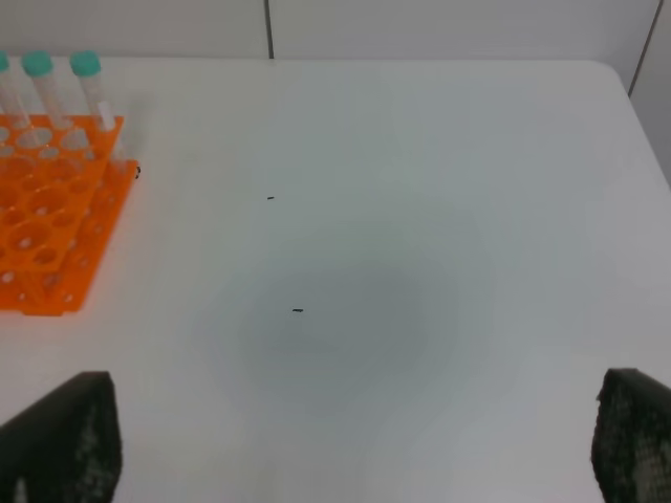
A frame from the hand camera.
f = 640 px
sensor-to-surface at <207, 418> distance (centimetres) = 40.4
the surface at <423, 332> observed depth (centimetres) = 44.6
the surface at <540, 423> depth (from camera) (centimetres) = 40.2
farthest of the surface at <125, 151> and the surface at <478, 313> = surface at <125, 151>
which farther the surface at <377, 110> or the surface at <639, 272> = surface at <377, 110>
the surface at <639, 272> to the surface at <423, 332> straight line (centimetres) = 17.4
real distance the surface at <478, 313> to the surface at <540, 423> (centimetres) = 8.7
